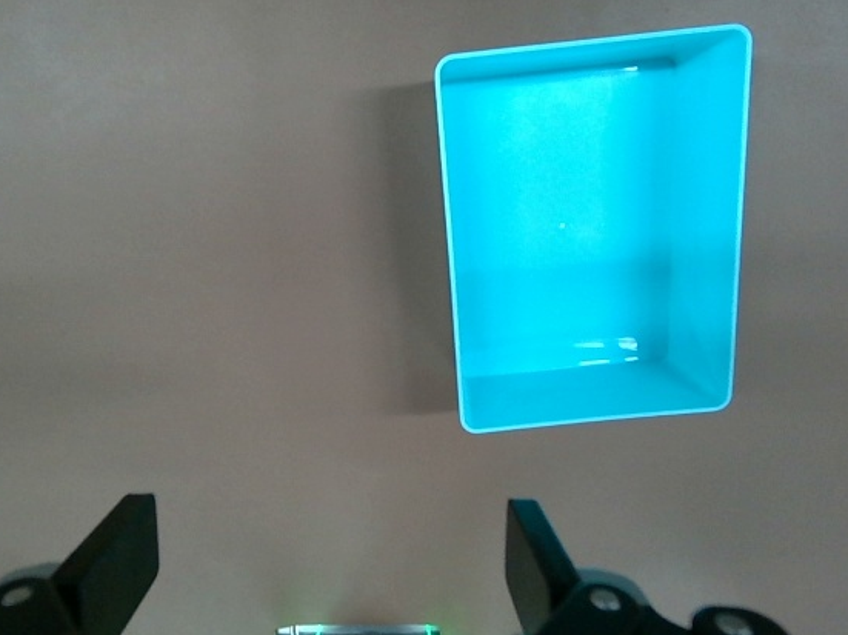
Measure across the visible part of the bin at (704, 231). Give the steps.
Real span ≈ 25.3 cm
Edge pixels: (447, 240), (742, 218)
Span in the image = sqrt((742 - 447)^2 + (240 - 218)^2) = 296 px
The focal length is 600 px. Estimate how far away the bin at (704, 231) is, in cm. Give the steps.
Distance = focal length * real span / span in the image = 600 * 25.3 / 296 = 51.3 cm
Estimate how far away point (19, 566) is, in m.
0.69
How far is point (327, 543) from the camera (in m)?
0.68
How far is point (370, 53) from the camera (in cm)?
54.5
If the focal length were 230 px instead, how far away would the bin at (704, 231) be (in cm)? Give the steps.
Distance = focal length * real span / span in the image = 230 * 25.3 / 296 = 19.7 cm
